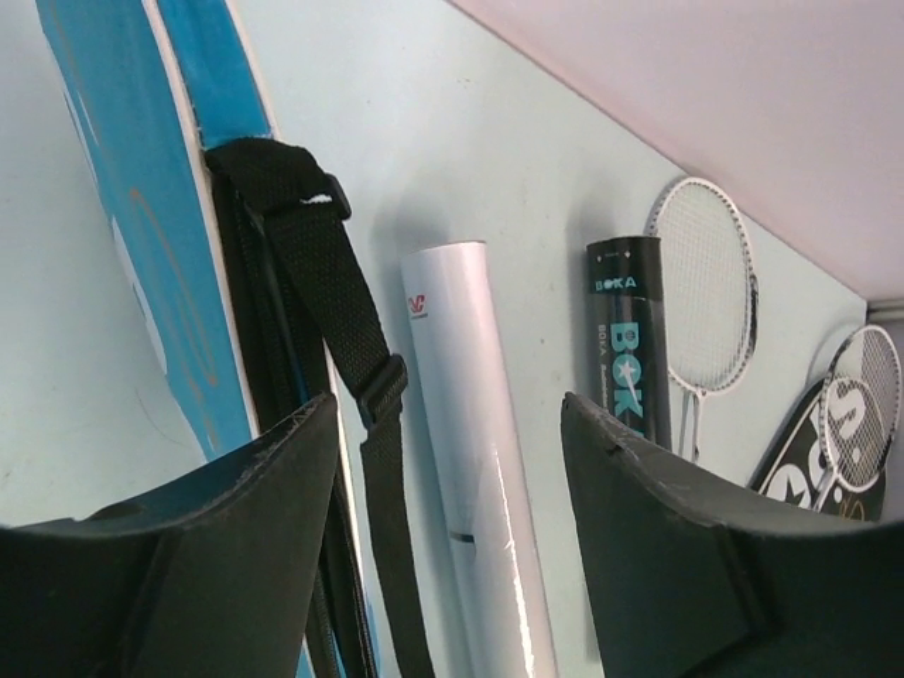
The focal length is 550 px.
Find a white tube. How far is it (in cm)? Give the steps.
Location: (447, 286)
Edge pixels: (438, 471), (520, 457)
Span in pixels = sqrt((520 - 438)**2 + (471 - 457)**2) = 83 px
Actual span ~ 6.1 cm
Depth = focal length * actual span / span in pixels = 550 * 6.1 / 83 = 40.4 cm
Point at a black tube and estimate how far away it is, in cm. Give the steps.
Location: (626, 264)
Edge pixels: (593, 345), (663, 341)
Span in pixels = sqrt((663 - 593)**2 + (345 - 341)**2) = 70 px
Actual span ~ 6.0 cm
Depth = focal length * actual span / span in pixels = 550 * 6.0 / 70 = 47.1 cm
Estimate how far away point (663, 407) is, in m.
0.48
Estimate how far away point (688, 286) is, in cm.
60.3
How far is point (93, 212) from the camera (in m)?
0.33
